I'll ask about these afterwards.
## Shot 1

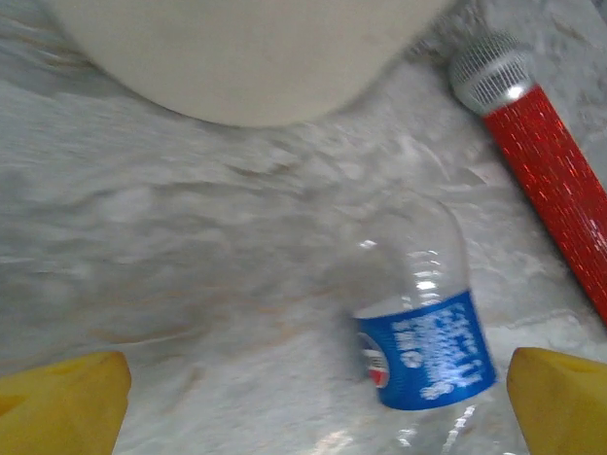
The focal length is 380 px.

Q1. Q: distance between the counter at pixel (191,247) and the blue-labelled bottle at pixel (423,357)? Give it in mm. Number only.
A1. 120

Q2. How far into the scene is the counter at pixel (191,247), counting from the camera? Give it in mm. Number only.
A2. 192

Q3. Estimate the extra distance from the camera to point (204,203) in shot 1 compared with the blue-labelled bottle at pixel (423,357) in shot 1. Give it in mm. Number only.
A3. 42

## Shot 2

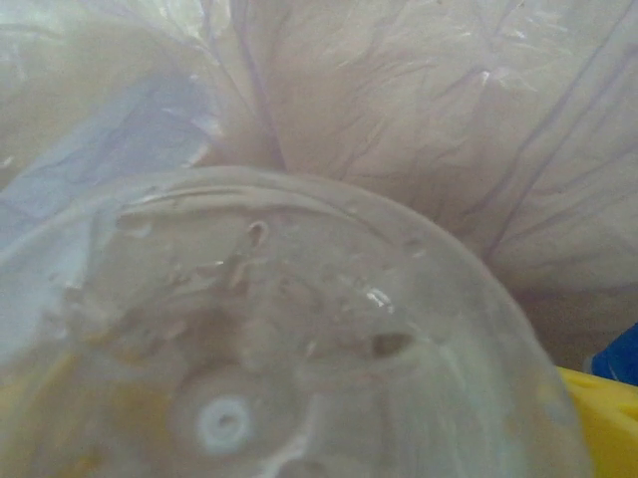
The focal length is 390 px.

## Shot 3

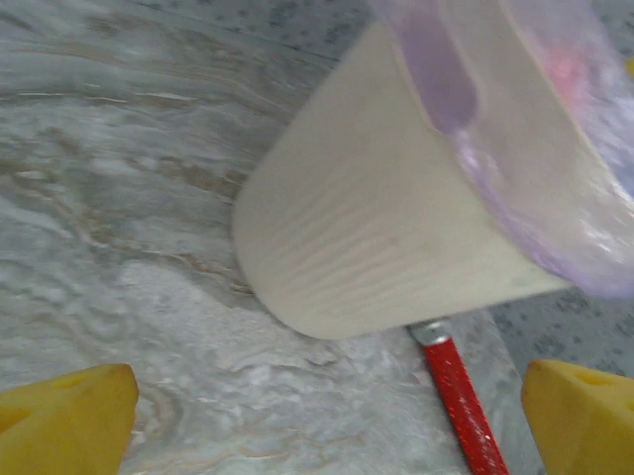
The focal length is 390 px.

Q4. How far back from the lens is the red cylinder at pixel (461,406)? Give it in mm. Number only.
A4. 463

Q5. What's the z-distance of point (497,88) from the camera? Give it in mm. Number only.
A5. 174

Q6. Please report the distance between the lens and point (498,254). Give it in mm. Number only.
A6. 218

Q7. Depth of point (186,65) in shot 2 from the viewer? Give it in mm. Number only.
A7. 228

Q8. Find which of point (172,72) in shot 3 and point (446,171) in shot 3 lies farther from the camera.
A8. point (172,72) in shot 3

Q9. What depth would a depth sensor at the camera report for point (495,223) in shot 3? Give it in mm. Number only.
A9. 203

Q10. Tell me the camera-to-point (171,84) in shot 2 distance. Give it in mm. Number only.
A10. 237

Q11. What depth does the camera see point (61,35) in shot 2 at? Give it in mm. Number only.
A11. 198

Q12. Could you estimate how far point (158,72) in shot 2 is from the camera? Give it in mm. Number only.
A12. 227

